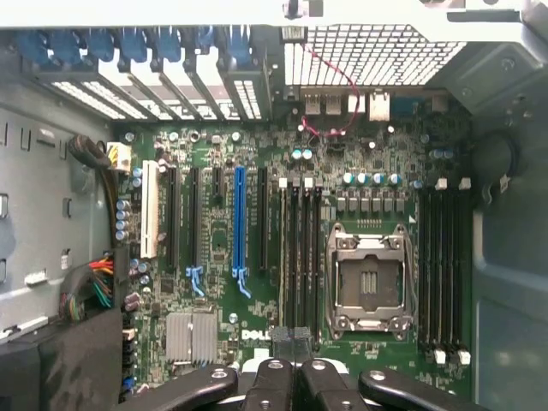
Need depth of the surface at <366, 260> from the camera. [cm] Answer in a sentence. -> Measured from the camera, the surface at <366, 260> is 29.9 centimeters away.
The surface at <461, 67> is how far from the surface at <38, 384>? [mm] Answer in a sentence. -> Measured in 3D, the distance from the surface at <38, 384> to the surface at <461, 67> is 333 millimeters.
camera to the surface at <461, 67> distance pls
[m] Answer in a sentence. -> The distance between the lens and the surface at <461, 67> is 0.228 meters.
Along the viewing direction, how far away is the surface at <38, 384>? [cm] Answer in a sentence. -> The camera sees the surface at <38, 384> at a depth of 19.4 centimeters.
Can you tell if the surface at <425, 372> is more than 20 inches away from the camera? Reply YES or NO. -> NO.
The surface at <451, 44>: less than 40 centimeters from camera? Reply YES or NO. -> YES.
